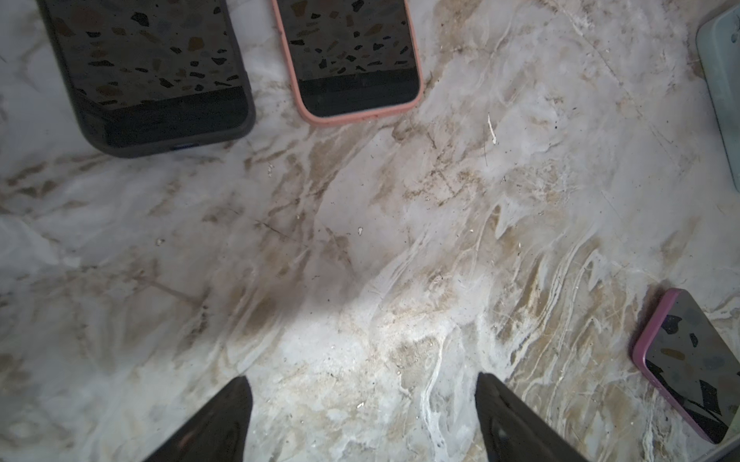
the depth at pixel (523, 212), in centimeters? 18.8 centimeters
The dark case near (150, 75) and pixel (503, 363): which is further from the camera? Pixel (503, 363)
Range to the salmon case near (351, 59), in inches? 5.7 inches
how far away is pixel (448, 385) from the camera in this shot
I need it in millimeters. 173 millimeters
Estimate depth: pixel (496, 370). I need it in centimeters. 18.2 centimeters
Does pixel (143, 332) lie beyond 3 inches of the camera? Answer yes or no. Yes
